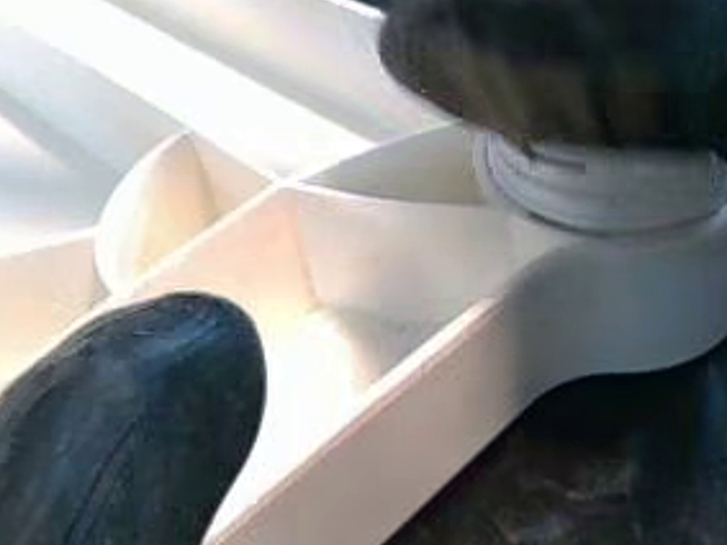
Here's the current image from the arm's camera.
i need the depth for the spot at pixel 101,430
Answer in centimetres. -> Looks like 7.3 cm.
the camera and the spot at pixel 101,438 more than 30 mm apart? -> Yes
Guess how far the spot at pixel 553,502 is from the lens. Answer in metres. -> 0.170 m, roughly.
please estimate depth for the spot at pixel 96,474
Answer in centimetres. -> It's about 7.1 cm away.
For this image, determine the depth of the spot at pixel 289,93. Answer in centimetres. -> The spot at pixel 289,93 sits about 24.0 cm away.
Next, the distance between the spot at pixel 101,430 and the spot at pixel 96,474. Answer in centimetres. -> My estimate is 0.3 cm.
